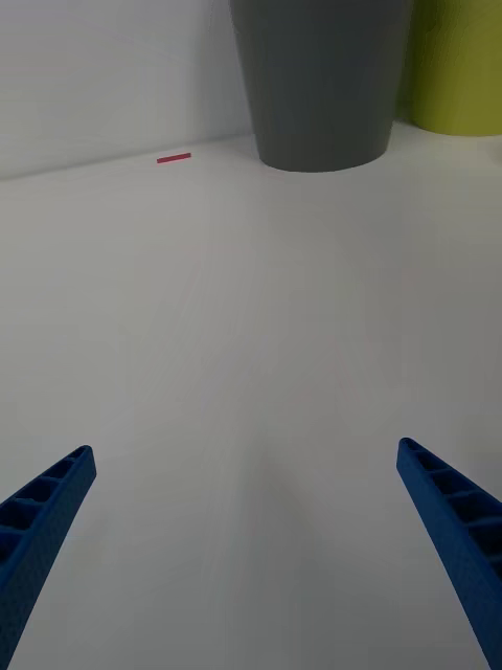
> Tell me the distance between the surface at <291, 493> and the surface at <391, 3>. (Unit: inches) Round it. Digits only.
17
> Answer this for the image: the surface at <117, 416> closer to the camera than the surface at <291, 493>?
no
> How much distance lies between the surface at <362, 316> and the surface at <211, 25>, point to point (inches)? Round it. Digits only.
18
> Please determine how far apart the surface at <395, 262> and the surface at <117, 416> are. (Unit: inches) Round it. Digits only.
9
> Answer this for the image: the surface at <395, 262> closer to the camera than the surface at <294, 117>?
yes
